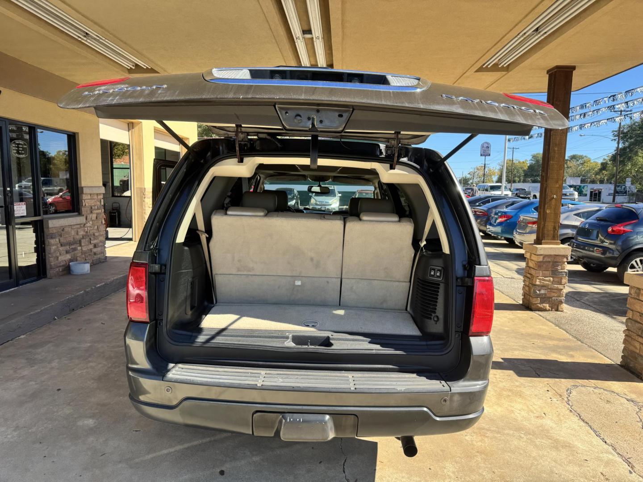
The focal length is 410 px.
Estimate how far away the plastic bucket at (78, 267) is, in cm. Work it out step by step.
Edges: (69, 268), (90, 267)
Actual span ≈ 33.1 cm
Span in the image = √((90 - 69)² + (268 - 267)²) = 21 px
Depth = focal length · actual span / span in the image = 410 · 33.1 / 21 = 646.2 cm
